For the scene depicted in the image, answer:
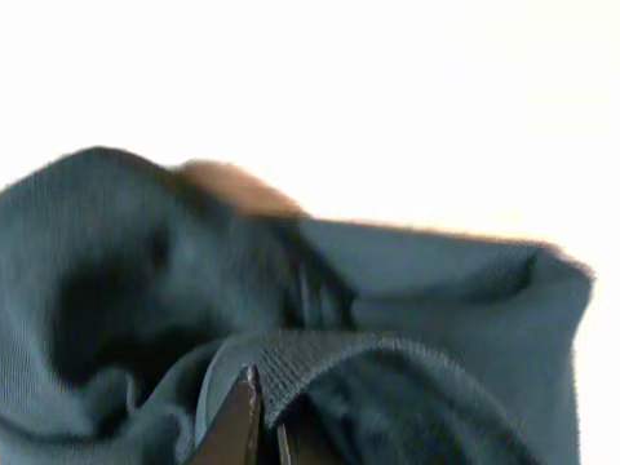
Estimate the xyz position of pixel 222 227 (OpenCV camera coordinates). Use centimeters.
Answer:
(-3.0, -0.2, 14.2)

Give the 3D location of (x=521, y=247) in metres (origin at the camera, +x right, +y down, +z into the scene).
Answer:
(0.062, 0.004, 0.130)

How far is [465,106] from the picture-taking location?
0.131 m

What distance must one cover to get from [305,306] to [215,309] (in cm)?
3.1

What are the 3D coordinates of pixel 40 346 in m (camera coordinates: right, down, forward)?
(-0.088, 0.037, 0.129)

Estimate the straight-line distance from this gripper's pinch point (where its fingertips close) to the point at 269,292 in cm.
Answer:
4.8

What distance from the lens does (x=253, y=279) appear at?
0.458ft

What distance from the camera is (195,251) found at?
0.140 meters

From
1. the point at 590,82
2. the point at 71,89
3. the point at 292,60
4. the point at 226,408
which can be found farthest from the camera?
the point at 71,89

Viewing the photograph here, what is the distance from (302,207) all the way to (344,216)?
16 millimetres

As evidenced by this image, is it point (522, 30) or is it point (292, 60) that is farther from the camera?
point (292, 60)

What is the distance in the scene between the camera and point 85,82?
0.179 metres

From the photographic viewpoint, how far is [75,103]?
182mm

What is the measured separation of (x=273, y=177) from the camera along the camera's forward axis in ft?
0.509

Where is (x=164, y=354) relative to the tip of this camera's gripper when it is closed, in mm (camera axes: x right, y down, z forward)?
(-44, 9, 51)

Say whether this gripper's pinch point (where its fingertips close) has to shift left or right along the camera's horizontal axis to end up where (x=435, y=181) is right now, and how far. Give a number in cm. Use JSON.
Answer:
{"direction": "right", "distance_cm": 4.8}

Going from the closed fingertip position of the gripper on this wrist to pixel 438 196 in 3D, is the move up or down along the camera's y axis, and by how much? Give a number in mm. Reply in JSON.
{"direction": "up", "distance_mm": 46}

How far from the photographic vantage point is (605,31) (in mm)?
118

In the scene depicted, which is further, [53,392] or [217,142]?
[217,142]

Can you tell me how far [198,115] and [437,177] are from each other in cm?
9.3

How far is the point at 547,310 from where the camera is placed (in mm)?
125

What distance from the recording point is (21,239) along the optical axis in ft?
0.420

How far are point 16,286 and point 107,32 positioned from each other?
0.112 m

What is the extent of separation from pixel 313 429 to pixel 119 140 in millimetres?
157

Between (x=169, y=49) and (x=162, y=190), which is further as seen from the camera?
(x=169, y=49)

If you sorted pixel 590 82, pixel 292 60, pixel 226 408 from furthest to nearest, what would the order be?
pixel 292 60
pixel 590 82
pixel 226 408

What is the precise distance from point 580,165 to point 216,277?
11.4 centimetres
